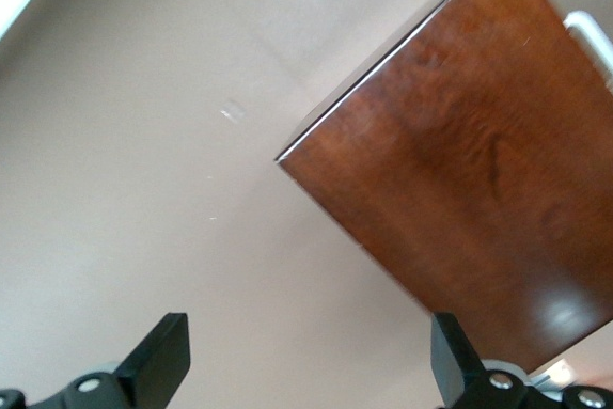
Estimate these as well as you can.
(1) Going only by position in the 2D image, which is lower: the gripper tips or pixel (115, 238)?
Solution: In the 2D image, the gripper tips appear lower than pixel (115, 238).
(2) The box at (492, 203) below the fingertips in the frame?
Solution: No.
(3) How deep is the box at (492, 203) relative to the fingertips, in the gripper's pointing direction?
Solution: About 0.211m, forward only.
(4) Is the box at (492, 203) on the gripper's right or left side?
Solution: Right for the box at (492, 203).
